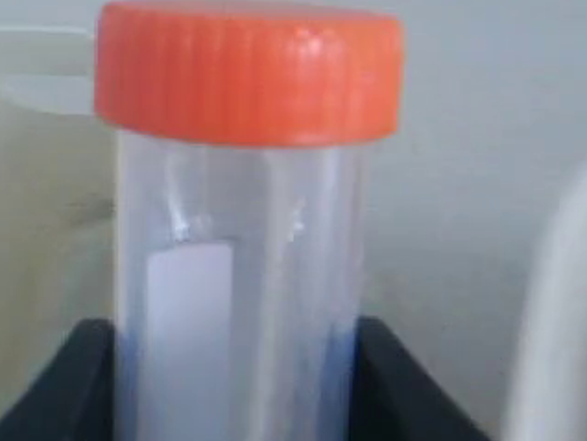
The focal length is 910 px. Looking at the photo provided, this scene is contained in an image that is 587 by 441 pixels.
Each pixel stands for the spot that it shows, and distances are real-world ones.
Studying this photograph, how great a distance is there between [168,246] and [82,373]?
0.68 inches

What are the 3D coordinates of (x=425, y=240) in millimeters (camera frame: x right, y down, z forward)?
(50, 7, 354)

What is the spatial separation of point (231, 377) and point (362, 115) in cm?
3.0

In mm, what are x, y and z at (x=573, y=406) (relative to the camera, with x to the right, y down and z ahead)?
(91, 60, 313)

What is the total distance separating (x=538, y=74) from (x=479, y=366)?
117mm

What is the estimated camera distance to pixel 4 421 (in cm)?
8.9

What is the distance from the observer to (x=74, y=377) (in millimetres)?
98

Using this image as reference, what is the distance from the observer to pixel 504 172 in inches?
13.92

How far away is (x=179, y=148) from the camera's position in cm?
9.1

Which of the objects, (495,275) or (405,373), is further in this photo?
(495,275)

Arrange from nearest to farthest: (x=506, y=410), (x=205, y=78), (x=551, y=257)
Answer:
(x=205, y=78) < (x=551, y=257) < (x=506, y=410)

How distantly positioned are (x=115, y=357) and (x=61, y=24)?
379mm

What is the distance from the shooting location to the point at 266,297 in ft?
0.310

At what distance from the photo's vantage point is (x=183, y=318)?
0.095m

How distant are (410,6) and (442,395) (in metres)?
0.316

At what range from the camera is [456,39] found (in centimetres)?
38.0

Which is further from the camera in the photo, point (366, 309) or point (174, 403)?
point (366, 309)

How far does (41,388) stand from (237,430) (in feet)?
0.068

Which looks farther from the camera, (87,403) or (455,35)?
(455,35)

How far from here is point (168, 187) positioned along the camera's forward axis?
0.305 feet

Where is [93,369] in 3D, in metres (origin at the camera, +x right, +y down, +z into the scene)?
(-0.022, 0.016, 0.099)

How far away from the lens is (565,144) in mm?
350

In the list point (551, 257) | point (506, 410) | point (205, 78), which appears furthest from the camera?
point (506, 410)
